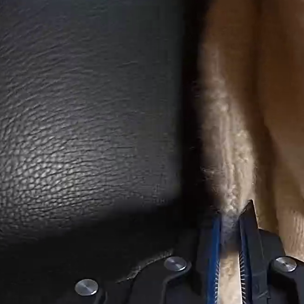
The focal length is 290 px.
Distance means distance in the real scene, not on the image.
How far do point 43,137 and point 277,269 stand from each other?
8.5 cm

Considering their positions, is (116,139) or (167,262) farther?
(116,139)

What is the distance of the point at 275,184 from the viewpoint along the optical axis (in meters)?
0.111

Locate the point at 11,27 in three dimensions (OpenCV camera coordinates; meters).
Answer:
(-0.049, -0.039, 0.082)

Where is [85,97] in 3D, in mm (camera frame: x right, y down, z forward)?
(-25, -19, 101)

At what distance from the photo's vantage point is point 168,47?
119 millimetres

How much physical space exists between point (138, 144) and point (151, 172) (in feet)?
0.045

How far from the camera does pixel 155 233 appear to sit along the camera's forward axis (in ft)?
0.408

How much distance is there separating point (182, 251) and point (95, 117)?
0.056 metres

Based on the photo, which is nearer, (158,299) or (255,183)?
(158,299)

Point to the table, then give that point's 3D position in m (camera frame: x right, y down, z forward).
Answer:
[17, 83], at (-0.045, -0.021, 0.086)

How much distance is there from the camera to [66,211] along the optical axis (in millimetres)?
101

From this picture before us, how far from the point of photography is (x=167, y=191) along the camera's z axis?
0.414 ft

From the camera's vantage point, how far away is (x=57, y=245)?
100 millimetres

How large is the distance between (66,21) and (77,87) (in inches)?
0.95

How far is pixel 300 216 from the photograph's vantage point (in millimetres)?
102

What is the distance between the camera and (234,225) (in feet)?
0.363
